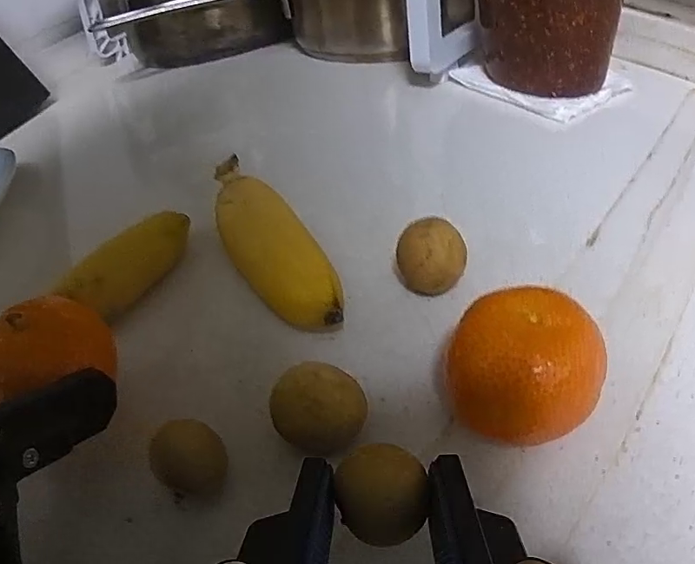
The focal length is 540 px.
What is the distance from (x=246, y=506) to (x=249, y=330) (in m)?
0.070

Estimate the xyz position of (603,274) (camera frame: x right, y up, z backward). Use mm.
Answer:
(101, 4, -196)

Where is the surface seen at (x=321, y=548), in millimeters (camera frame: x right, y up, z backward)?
(-5, -51, -93)

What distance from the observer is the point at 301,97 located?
14.00 inches

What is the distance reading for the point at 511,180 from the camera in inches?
9.81

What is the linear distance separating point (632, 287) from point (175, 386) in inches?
6.89

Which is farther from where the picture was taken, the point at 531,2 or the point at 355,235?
the point at 531,2

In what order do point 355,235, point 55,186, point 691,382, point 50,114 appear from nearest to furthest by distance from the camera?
point 691,382 < point 355,235 < point 55,186 < point 50,114

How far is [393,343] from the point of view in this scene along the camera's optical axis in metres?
0.182

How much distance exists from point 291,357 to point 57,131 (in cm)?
35.0

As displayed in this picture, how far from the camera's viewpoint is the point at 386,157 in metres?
0.277

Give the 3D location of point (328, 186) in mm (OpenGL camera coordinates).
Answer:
(-9, 47, -261)

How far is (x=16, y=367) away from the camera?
0.129 m

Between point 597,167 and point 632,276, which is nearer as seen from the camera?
point 632,276

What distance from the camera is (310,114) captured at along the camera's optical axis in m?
0.332

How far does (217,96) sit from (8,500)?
345mm

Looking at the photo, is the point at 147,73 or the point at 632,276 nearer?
the point at 632,276

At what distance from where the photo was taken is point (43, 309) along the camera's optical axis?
140mm

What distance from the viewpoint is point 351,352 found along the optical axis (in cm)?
18.1

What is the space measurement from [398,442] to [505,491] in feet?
0.115

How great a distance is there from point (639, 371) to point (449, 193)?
12.4 cm

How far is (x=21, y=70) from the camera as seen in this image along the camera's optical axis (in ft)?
1.354

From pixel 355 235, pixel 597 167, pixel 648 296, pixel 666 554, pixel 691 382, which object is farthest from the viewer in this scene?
pixel 597 167
